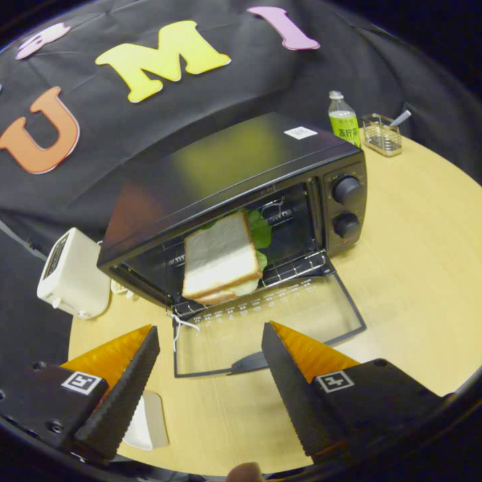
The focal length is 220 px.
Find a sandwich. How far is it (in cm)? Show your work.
Location: (220, 258)
Edge pixels: (183, 278), (255, 247)
Span in the image = √((255 - 183)² + (278 - 247)²) = 78 px
Physical span ≈ 10.5 cm
Distance = focal length × physical span / span in the image = 220 × 10.5 / 78 = 29.6 cm
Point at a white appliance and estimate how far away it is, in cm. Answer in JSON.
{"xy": [72, 274], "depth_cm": 41.6}
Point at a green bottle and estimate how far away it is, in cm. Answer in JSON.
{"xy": [344, 120], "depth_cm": 30.1}
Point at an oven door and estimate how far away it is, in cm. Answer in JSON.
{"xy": [304, 312], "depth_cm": 27.8}
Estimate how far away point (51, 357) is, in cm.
56.4
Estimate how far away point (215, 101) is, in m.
0.504
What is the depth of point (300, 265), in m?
0.285
